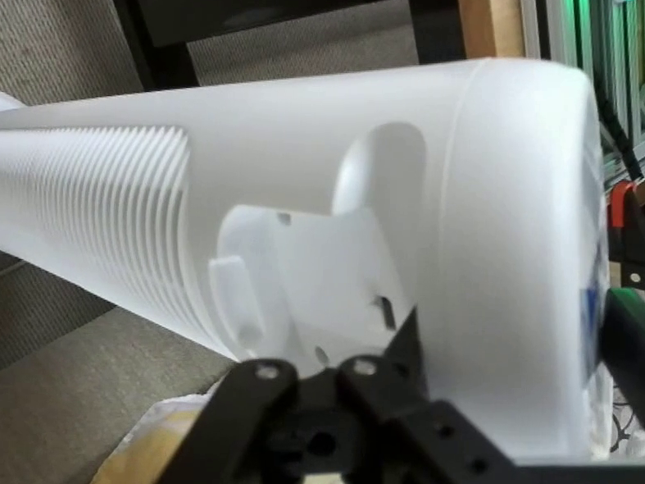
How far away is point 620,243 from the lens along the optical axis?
0.502m

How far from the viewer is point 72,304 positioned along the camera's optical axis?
102.8 centimetres

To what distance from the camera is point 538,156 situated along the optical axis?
12.3 centimetres

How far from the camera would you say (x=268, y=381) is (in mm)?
116

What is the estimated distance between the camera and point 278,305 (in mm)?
187

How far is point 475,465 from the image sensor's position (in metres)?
0.083

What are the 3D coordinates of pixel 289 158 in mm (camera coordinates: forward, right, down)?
(167, -8, -22)

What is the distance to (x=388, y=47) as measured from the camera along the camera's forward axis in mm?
1357

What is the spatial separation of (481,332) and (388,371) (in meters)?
0.023

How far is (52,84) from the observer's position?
98.5 centimetres

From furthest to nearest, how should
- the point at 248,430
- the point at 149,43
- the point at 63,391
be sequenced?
the point at 149,43, the point at 63,391, the point at 248,430

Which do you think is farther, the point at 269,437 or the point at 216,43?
the point at 216,43

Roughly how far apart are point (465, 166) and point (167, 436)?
52.7 cm

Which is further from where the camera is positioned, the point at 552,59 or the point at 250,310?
the point at 552,59

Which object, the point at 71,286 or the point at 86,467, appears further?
the point at 71,286

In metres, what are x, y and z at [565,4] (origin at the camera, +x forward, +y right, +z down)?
(0.431, 0.179, -0.176)

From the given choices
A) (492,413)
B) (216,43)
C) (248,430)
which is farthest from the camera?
(216,43)

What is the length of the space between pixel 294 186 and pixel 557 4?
1.180 ft

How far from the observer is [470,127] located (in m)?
0.130

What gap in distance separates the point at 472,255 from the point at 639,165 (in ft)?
1.477

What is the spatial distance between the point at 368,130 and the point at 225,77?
3.452ft

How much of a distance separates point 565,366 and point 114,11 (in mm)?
1042

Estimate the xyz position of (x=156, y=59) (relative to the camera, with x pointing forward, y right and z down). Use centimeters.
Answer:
(99.8, -25.4, -28.4)
